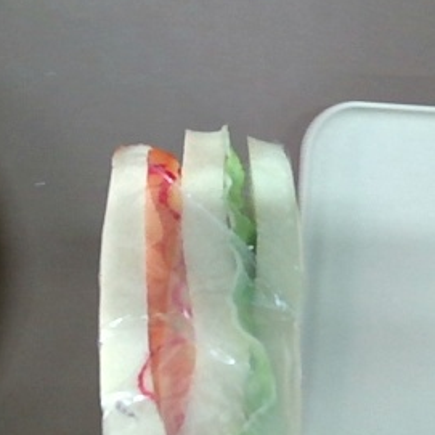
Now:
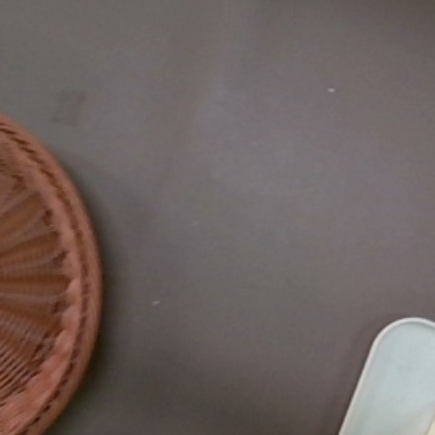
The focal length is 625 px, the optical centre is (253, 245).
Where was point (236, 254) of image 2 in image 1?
[112, 95]
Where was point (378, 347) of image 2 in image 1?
[311, 151]
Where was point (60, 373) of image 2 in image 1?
out of view
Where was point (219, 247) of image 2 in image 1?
[89, 94]
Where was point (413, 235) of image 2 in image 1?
[315, 3]
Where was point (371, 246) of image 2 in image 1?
[269, 33]
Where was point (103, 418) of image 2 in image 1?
[32, 329]
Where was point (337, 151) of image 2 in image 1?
out of view
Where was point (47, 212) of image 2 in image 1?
out of view
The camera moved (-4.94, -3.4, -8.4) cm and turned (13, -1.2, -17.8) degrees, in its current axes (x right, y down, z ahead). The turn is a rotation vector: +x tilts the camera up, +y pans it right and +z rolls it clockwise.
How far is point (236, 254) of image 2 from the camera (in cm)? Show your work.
In image 1: (112, 95)
Lens distortion: small
Without the rotation = (112, 95) rotated by (-13, 1.2, 17.8) degrees = (159, 205)
Disparity in x = 159 − 236 = -77 px
Pixels from centre = 159 − 253 = -94 px
Depth = (focal length × move right − pixels from centre × move ahead) / disparity = (625 × (-4.94) − (-94) × (-8.4)) / (-77) = (-3087.5 − 789.6) / (-77) = -3877.1 / (-77) = 50.4 cm
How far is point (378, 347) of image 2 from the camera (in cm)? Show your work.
In image 1: (311, 151)
Lens distortion: small
Without the rotation = (311, 151) rotated by (-13, 1.2, 17.8) degrees = (328, 316)
Disparity in x = 328 − 378 = -50 px
Pixels from centre = 328 − 253 = 75 px
Depth = (focal length × move right − pixels from centre × move ahead) / disparity = (625 × (-4.94) − 75 × (-8.4)) / (-50) = (-3087.5 − (-630)) / (-50) = -2457.5 / (-50) = 49.1 cm
